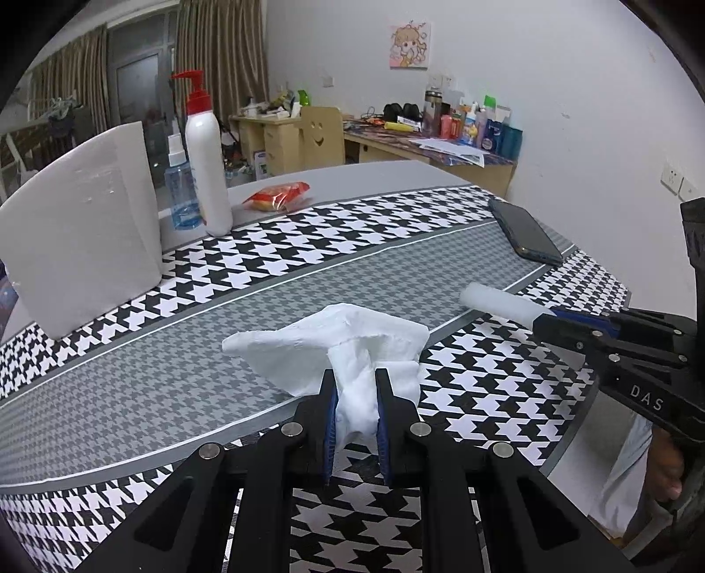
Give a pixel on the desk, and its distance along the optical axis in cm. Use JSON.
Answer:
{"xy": [374, 172], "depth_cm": 45.9}

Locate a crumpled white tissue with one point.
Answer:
[334, 347]

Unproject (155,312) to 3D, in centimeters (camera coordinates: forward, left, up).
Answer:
(19.2, 17.5, -0.5)

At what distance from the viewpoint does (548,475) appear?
110 millimetres

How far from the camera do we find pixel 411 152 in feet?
2.153

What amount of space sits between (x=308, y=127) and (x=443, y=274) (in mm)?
1135

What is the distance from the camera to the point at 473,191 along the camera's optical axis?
1.430 ft

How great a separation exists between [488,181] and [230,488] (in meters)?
1.053

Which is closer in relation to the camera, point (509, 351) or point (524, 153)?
point (509, 351)

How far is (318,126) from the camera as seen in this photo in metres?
0.943

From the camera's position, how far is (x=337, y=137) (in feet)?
2.884

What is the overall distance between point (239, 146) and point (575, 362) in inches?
122.45

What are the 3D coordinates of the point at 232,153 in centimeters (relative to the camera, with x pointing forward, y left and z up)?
(233.5, 129.2, 163.0)

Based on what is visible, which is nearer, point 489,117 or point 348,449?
point 348,449

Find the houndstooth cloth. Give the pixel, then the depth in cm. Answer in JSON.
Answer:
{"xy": [273, 247], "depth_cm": 26.2}

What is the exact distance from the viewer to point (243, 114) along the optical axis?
81.04 inches

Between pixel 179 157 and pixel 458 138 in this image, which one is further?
pixel 458 138

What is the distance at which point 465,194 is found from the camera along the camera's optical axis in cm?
41.8

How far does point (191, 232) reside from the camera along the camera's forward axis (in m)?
0.288
